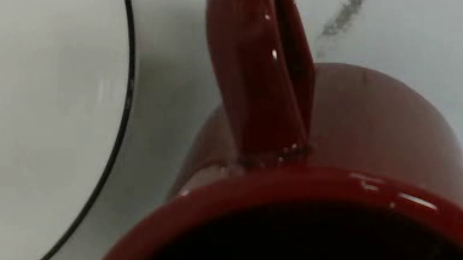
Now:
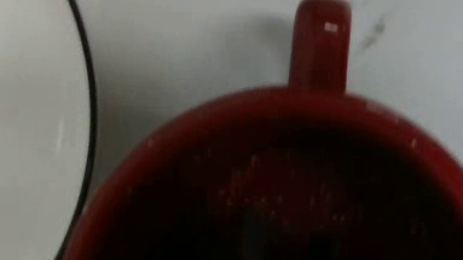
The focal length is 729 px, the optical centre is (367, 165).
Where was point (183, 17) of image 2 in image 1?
out of view
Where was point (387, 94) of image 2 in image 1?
[407, 20]
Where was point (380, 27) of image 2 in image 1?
out of view
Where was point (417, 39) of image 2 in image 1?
out of view
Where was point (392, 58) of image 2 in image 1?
out of view
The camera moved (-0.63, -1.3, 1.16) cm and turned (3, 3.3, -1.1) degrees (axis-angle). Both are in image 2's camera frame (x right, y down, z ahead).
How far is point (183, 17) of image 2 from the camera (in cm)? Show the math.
Match in image 1: out of view, so can't triangulate
Depth ≈ 24.2 cm
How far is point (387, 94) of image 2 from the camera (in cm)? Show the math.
Match in image 1: (407, 20)
Lens distortion: small
Without the rotation = (407, 20) rotated by (-3, -3.3, 1.1) degrees = (367, 60)
Disparity in y = 60 - 94 = -34 px
Pixels from centre = 60 - 165 = -105 px
Depth = (focal length × move down - pixels from centre × move ahead) / disparity = (729 × (-1.3) - (-105) × 1.16) / (-34) = (-947.7 - (-121.8)) / (-34) = -825.9 / (-34) = 24.3 cm
